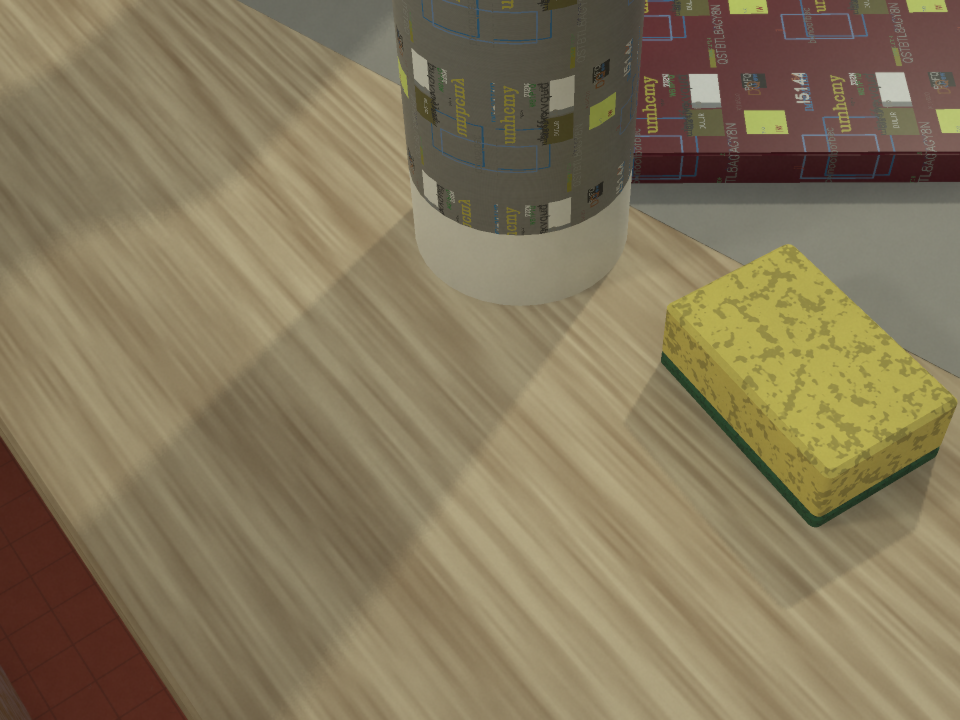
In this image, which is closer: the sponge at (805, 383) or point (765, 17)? The sponge at (805, 383).
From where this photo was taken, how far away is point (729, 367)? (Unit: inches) Approximately 18.8 inches.
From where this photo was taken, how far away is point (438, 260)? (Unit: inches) Approximately 21.4 inches.
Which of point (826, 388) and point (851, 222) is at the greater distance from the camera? Point (851, 222).
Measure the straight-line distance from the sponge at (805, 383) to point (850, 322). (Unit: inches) Approximately 1.3 inches.
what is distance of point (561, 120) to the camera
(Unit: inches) Approximately 18.4 inches.
